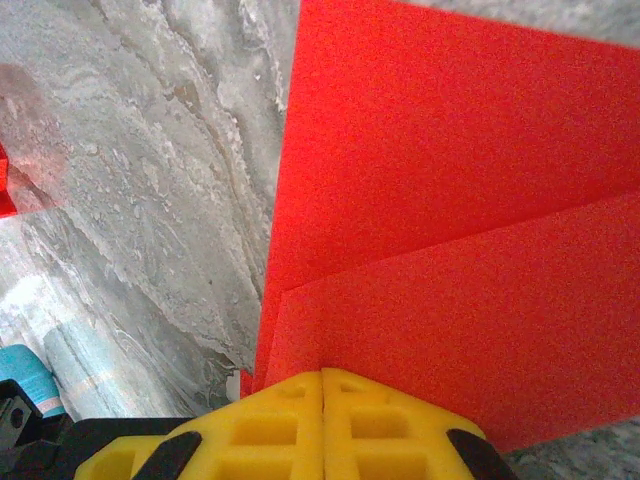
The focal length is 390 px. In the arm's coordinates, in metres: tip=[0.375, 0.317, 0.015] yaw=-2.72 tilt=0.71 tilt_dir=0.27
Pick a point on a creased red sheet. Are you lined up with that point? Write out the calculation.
Creased red sheet: pixel (441, 127)
Where the gripper would land, going straight down: (329, 384)
Gap right in the image ≈ 0.023 m
Gap up in the image ≈ 0.061 m
Image right, in the arm's axes = (cos(yaw), sin(yaw)) = (cos(-2.72), sin(-2.72)) = (-0.912, -0.409)
Image up, in the arm's axes = (-sin(yaw), cos(yaw)) = (0.409, -0.912)
Move = gap right × image right + gap up × image up = 0.023 × (-0.912, -0.409) + 0.061 × (0.409, -0.912) = (0.004, -0.065) m
Target = tip + move = (0.375, 0.317) + (0.004, -0.065) = (0.379, 0.252) m
Length of the move = √(0.004² + (-0.065)²) = 0.065 m
Lined up (within 0.02 m)? 0.065 ≥ 0.02, so no
